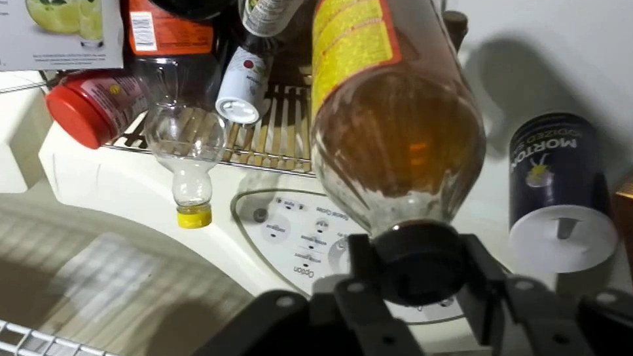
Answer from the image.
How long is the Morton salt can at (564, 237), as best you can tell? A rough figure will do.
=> 15 cm.
